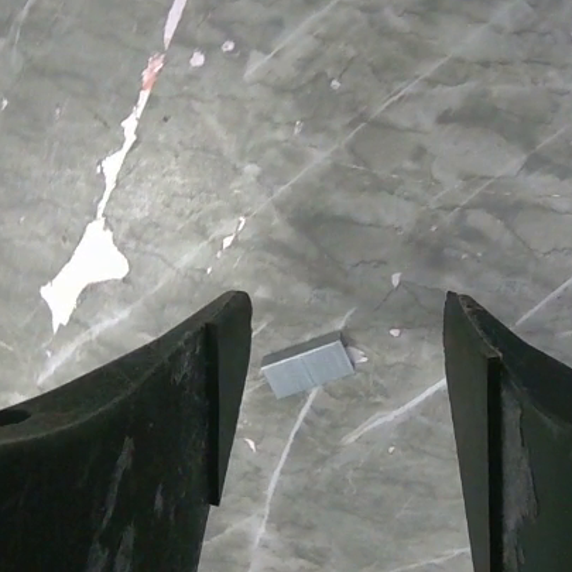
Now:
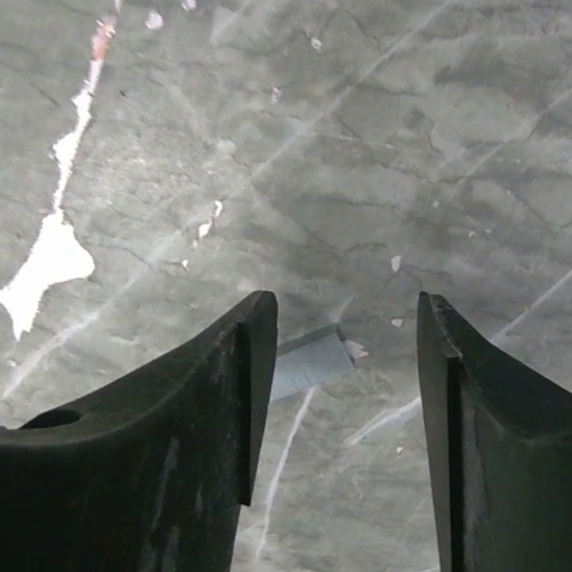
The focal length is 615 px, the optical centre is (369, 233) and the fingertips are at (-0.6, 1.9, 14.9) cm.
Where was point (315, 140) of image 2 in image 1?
[330, 168]
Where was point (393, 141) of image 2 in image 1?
[398, 172]
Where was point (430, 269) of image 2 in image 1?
[426, 285]
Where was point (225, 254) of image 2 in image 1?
[245, 264]
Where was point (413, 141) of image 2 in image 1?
[415, 173]
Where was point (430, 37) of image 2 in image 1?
[434, 84]
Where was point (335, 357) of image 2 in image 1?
[338, 361]
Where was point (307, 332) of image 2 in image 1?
[313, 337]
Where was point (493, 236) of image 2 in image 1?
[483, 259]
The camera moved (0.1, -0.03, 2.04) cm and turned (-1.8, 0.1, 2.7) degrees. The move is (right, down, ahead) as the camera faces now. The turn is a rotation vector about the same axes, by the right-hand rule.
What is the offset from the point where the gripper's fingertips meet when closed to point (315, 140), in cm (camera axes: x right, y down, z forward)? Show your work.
Match in image 1: (330, 168)
Lens distortion: small
With the camera's turn undone = (330, 168) rotated by (1.8, -0.1, -2.7) degrees = (325, 150)
Shift in x = 325 - 315 = 10 px
Pixels from centre = 325 - 369 = -44 px
Depth = (focal length * move right - pixels from centre * move ahead) / shift = (615 * 0.1 - (-44) * 2.04) / 10 = (61.5 - (-89.76)) / 10 = 151.26 / 10 = 15.1 cm
Right of the camera = (x - centre x) * depth / focal length = (315 - 369) * 15.1 / 615 = -1.3 cm
Down from the camera = (y - centre y) * depth / focal length = (140 - 233) * 15.1 / 615 = -2.3 cm
Offset = (right, down, depth) - fingertips = (-1.3, -2.3, 15.1) - (-0.6, 1.9, 14.9) = (-0.7, -4.2, 0.2) cm
Would closing now pinch that exact spot? no
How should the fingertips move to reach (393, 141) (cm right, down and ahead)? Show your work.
Match in image 1: (398, 172)
Lens distortion: small
With the camera's turn undone = (398, 172) rotated by (1.8, -0.1, -2.7) degrees = (394, 151)
Shift in y = 151 - 141 = 10 px
Pixels from centre = 151 - 233 = -82 px
Depth = (focal length * move down - pixels from centre * move ahead) / shift = (615 * (-0.03) - (-82) * 2.04) / 10 = (-18.45 - (-167.28)) / 10 = 148.83 / 10 = 14.9 cm
Right of the camera = (x - centre x) * depth / focal length = (393 - 369) * 14.9 / 615 = 0.6 cm
Down from the camera = (y - centre y) * depth / focal length = (141 - 233) * 14.9 / 615 = -2.2 cm
Offset = (right, down, depth) - fingertips = (0.6, -2.2, 14.9) - (-0.6, 1.9, 14.9) = (1.2, -4.1, 0.0) cm
Would closing now pinch that exact spot? no
